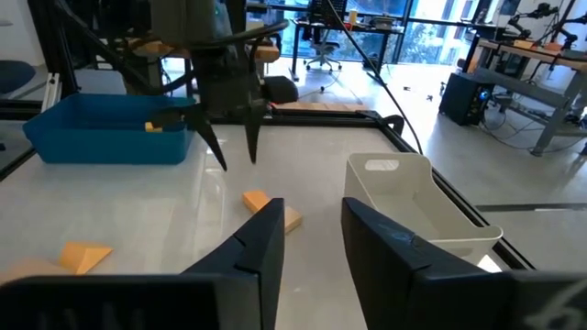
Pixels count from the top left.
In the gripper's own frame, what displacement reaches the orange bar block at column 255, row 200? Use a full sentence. The hand-frame displacement from the fingertips to the orange bar block at column 255, row 200 is 6.5 centimeters to the left, 15.2 centimeters down and 30.3 centimeters forward.
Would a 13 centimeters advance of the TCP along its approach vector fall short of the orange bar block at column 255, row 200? yep
